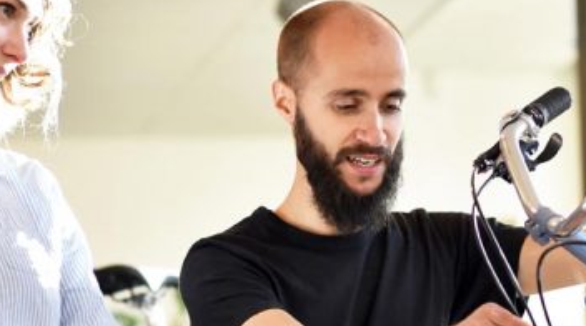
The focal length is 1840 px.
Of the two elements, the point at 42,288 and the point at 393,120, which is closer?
the point at 42,288

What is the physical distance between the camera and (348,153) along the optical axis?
7.65 ft

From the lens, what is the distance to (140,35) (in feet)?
24.8

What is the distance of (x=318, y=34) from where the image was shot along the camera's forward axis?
7.98 ft

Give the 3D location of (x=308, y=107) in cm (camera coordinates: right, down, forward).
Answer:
(2, -7, 241)

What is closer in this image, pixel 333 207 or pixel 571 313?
pixel 333 207

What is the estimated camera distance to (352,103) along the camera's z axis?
7.79ft

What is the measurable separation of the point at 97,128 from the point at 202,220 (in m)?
0.69

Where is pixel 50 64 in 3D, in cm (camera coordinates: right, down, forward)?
(-28, -12, 216)

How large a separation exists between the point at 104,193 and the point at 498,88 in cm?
206

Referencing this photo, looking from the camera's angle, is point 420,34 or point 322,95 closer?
point 322,95

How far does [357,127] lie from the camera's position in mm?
2361

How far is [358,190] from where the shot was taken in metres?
2.34

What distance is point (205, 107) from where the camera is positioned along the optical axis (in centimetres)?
895

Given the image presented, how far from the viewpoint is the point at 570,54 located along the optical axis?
889cm

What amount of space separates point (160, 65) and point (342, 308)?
18.8ft

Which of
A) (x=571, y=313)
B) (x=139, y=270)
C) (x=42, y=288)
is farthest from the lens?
(x=571, y=313)

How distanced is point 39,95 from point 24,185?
0.15 m

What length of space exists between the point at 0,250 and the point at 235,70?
6.27 metres

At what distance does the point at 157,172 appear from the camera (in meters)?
9.37

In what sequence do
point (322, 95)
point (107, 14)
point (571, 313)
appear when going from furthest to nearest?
point (571, 313), point (107, 14), point (322, 95)

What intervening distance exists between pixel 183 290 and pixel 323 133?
0.27 m

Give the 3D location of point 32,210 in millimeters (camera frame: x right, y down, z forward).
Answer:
(-287, 52, 2053)
